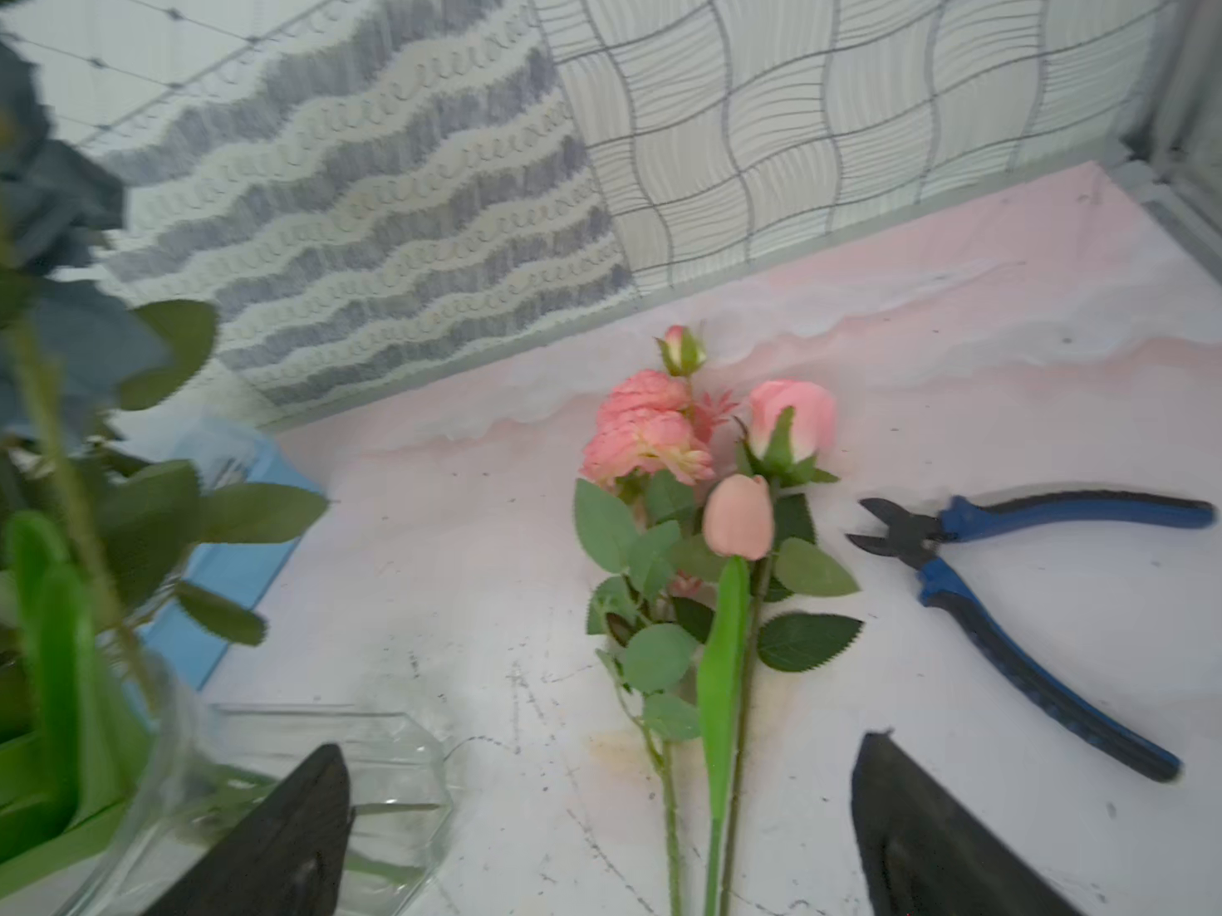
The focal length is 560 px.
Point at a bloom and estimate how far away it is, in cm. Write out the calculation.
Position in the image: (741, 528)
Endpoints: (734, 554), (747, 476)
Apparent size = √((747 - 734)² + (554 - 476)²) = 79 px
Physical size ≈ 3.9 cm
Depth = focal length × physical size / apparent size = 560 × 3.9 / 79 = 27.6 cm
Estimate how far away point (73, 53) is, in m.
0.356
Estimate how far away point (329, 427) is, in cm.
56.5
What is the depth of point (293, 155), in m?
0.409
